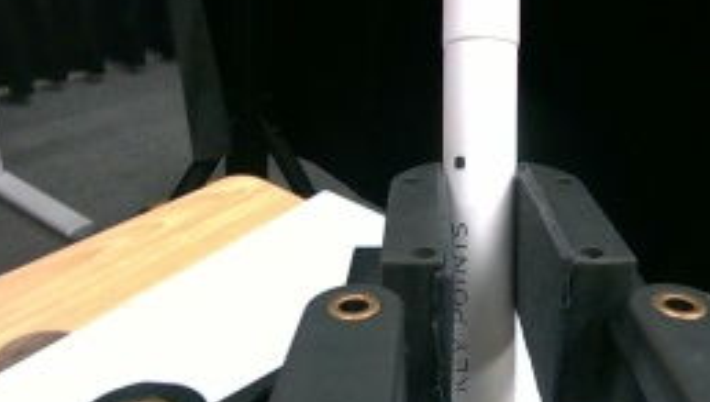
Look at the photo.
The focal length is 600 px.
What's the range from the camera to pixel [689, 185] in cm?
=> 58.8 centimeters
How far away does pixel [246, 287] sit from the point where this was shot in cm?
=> 40.0 centimeters
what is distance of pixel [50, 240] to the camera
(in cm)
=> 146.1 centimeters
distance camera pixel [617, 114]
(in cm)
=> 63.4 centimeters
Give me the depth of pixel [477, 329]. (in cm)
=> 10.4 centimeters
